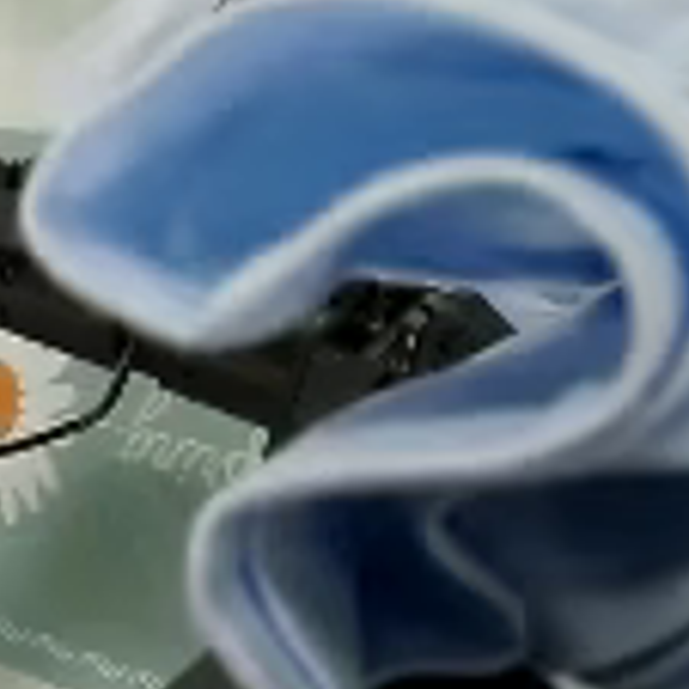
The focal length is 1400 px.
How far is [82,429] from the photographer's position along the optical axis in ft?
2.101

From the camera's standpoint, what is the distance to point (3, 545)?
2.231ft

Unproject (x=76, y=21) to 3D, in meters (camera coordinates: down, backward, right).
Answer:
(-0.146, -0.631, -0.121)

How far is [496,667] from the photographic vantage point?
15.4 centimetres

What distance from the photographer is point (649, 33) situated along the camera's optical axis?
1.485ft

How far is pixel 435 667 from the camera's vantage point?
0.154 m

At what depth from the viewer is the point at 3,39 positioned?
665 millimetres

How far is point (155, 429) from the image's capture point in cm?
61.0

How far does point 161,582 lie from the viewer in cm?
61.0

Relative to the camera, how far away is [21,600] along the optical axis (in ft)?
2.205
